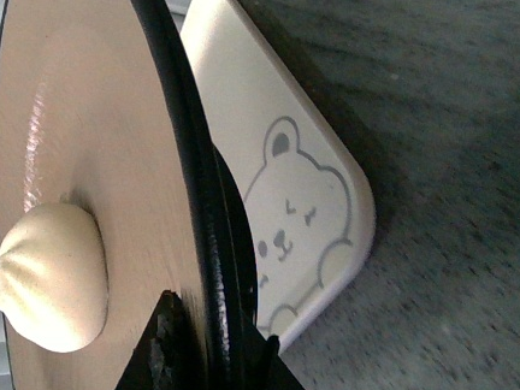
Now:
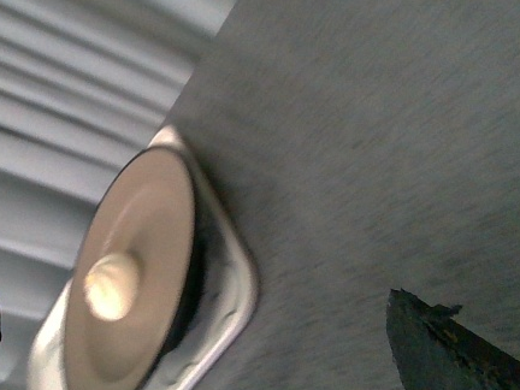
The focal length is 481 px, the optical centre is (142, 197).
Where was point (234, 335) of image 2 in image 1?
[343, 280]
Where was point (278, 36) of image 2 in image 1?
out of view
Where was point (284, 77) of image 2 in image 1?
out of view
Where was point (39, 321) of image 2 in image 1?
hidden
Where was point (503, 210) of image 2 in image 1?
out of view
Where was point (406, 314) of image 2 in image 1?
on the gripper
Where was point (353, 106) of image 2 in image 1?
out of view
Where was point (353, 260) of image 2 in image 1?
out of view
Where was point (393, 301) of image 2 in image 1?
on the gripper
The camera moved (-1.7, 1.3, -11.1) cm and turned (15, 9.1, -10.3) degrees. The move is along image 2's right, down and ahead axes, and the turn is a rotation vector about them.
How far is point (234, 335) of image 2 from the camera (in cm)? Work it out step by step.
Same point in image 1: (343, 280)
Lens distortion: small
With the camera's turn undone = (343, 280) rotated by (-15, -9.1, 10.3) degrees = (242, 441)
Disparity in y = 441 − 335 = 106 px
Pixels from centre = 441 − 197 = 244 px
Depth = (focal length × move down − pixels from centre × move ahead) / disparity = (481 × 1.3 − 244 × (-11.1)) / 106 = (625.3 − (-2708.4)) / 106 = 3333.7 / 106 = 31.4 cm
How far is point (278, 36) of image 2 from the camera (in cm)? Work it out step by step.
Same point in image 1: out of view, so can't triangulate
Depth by eye ≈ 39.2 cm
